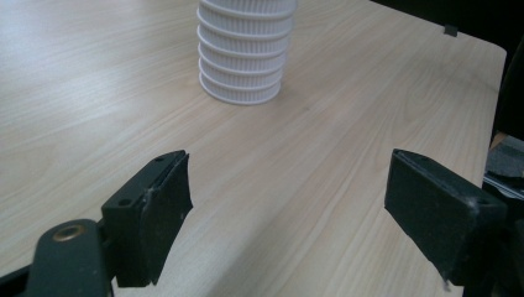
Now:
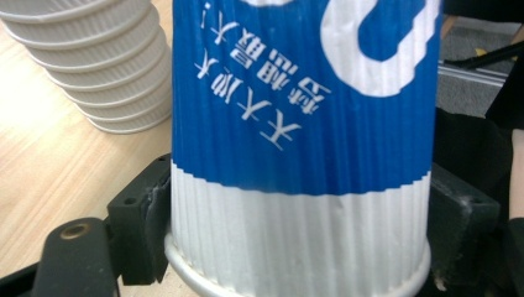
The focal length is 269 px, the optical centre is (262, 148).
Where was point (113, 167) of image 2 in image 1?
[213, 122]
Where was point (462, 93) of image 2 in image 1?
hidden
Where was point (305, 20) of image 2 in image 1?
out of view
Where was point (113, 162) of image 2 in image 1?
[213, 118]
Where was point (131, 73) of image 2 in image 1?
[262, 52]
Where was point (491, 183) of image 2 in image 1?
out of view
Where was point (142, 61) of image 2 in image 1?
[273, 47]
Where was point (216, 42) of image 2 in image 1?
out of view
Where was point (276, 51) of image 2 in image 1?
out of view
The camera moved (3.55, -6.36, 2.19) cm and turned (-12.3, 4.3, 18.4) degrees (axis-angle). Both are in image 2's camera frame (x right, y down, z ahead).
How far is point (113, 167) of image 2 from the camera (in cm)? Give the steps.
In image 1: (213, 122)
Lens distortion: small
Corrected for the turn = (213, 122) rotated by (12.3, -4.3, -18.4) degrees = (174, 83)
Disparity in y = 83 − 167 = -84 px
Pixels from centre = 83 − 148 = -65 px
Depth = (focal length × move down − pixels from centre × move ahead) / disparity = (269 × (-6.36) − (-65) × 2.19) / (-84) = (-1710.84 − (-142.35)) / (-84) = -1568.49 / (-84) = 18.7 cm
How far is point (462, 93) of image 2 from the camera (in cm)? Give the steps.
In image 1: hidden, so can't triangulate
Depth by eye ≈ 105.3 cm
